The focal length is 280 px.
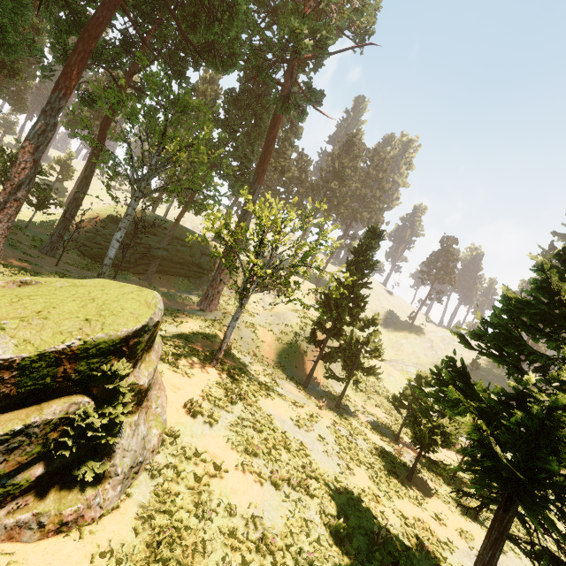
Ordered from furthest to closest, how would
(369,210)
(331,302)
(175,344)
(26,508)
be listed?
(369,210) → (331,302) → (175,344) → (26,508)

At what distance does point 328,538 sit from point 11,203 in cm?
2237

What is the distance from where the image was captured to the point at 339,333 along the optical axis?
25062mm

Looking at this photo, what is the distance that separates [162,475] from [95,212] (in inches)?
1524

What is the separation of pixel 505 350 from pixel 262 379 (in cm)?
1490

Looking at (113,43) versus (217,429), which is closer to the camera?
(217,429)

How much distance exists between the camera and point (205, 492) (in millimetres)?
8734

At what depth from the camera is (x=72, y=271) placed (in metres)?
23.4

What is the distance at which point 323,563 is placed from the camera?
850cm

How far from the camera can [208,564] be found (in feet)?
23.1

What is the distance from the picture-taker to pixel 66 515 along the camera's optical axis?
241 inches

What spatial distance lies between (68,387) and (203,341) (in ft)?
42.5

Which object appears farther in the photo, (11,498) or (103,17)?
(103,17)

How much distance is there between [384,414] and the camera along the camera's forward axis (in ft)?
95.9

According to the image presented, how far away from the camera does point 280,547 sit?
8.24 meters

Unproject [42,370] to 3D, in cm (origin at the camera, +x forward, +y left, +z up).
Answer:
(541, 461, -167)

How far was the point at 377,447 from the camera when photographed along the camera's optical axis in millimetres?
19156

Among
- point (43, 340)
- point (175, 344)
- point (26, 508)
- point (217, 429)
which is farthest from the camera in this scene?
point (175, 344)

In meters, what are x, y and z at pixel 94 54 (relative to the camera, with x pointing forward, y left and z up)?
(21.64, 14.44, 17.48)

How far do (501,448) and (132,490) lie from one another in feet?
31.7

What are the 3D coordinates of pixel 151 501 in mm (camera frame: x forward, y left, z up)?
(7633, 3542, -5904)

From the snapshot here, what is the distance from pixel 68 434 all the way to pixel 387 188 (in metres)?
67.0

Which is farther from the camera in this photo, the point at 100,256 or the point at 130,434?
the point at 100,256
